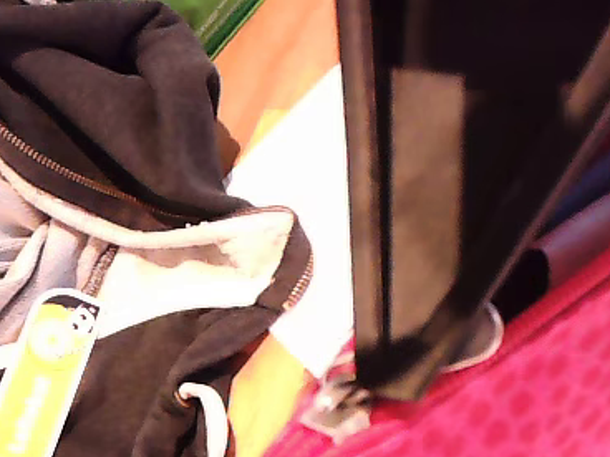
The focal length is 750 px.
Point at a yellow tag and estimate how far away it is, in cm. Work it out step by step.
Location: (20, 431)
Opposite edges: (7, 368), (73, 395)
Span in the image = sqrt((73 - 7)^2 + (395 - 368)^2) = 71 px
Real span ≈ 3.6 cm
Depth = focal length * real span / span in the image = 750 * 3.6 / 71 = 38.0 cm
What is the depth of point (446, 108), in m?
0.100
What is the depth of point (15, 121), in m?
0.395
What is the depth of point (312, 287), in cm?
37.5
